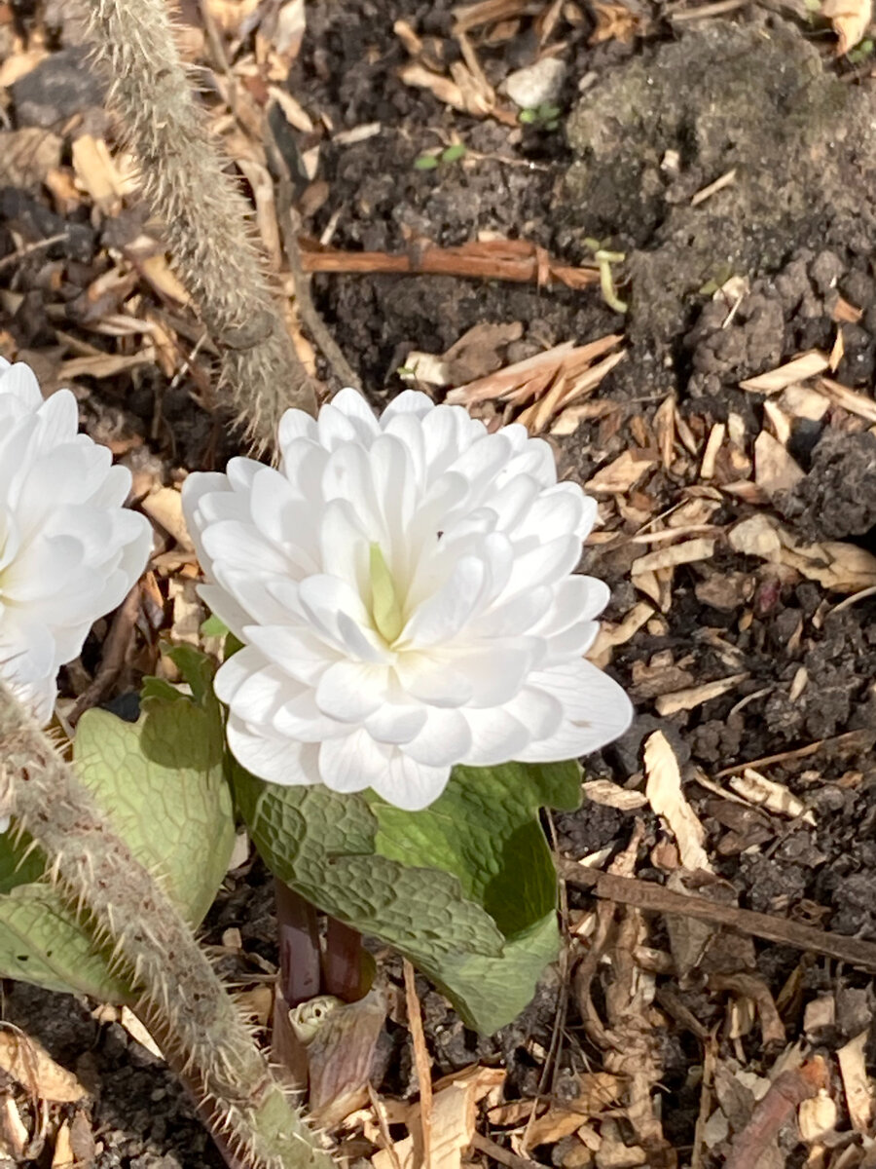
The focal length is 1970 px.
the bloodroot bloom at (x=403, y=600), width
Round it. Answer in a sentence. The estimated width of the bloodroot bloom at (x=403, y=600) is 5 cm.
How far is the green lobed leaf at (x=431, y=875) away from the small branch on soil at (x=456, y=263)? Round it. Answer in a sentence. The vector from the green lobed leaf at (x=431, y=875) to the small branch on soil at (x=456, y=263) has a length of 17 cm.
What's the grasp width for the white petal at (x=580, y=712)? Round it. Answer in a sentence. The real width of the white petal at (x=580, y=712) is roughly 1 cm.
I want the one farther from the camera, the small branch on soil at (x=456, y=263) or the white petal at (x=580, y=712). Answer in a sentence. Between the small branch on soil at (x=456, y=263) and the white petal at (x=580, y=712), the more distant from the lens is the small branch on soil.
Figure out the length of the small branch on soil at (x=456, y=263). Round it. Answer in a sentence. The true length of the small branch on soil at (x=456, y=263), not its pixel size, is 5 cm.
